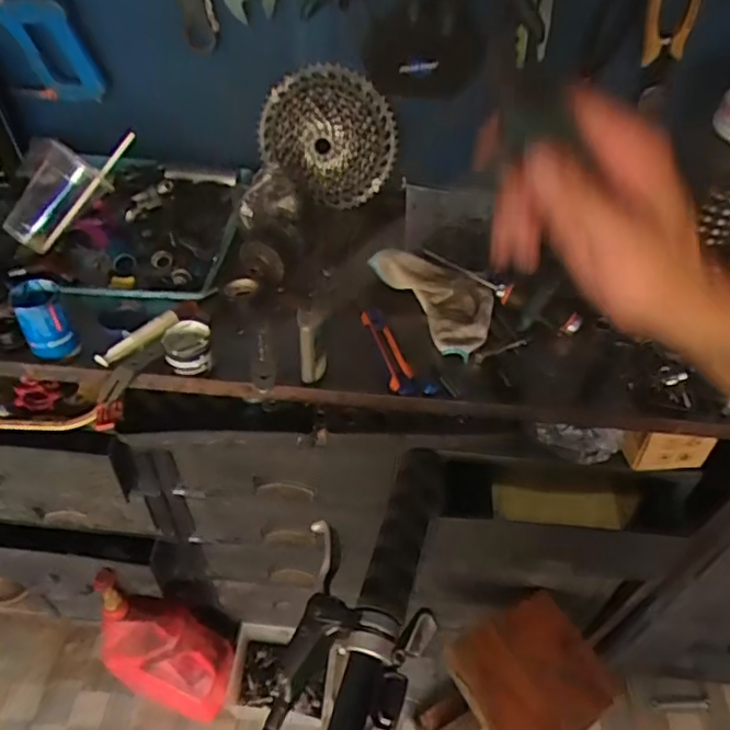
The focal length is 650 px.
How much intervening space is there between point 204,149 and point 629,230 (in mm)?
775

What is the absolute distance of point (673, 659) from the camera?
1.34 m

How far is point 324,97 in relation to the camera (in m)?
0.83

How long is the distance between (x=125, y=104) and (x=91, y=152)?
0.09m

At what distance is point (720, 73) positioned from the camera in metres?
0.91

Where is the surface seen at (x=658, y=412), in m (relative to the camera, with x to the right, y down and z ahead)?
(0.334, 0.054, 0.738)

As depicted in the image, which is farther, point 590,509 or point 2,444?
point 590,509

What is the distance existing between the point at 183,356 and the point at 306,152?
0.34 metres

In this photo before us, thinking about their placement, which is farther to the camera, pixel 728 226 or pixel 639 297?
pixel 728 226

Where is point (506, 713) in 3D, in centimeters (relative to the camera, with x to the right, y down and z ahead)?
(21.7, 53.2, 99.1)

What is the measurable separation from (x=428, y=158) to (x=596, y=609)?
2.757 feet

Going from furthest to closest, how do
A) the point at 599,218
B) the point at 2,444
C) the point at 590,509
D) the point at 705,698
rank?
the point at 705,698 → the point at 590,509 → the point at 2,444 → the point at 599,218

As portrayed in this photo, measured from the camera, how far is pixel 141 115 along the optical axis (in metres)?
0.93

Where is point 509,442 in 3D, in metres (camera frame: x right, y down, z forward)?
(0.181, 0.097, 0.813)

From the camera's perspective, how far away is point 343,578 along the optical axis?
111.3cm

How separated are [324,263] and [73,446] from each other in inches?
15.61

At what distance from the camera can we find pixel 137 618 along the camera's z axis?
1.12 metres

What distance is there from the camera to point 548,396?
748 millimetres

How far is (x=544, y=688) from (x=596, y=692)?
91mm

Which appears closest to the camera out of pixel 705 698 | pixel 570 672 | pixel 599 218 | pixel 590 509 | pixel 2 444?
pixel 599 218

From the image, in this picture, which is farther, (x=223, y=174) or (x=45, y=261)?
(x=223, y=174)

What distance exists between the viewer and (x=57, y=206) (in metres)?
0.81

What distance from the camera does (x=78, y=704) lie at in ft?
4.29
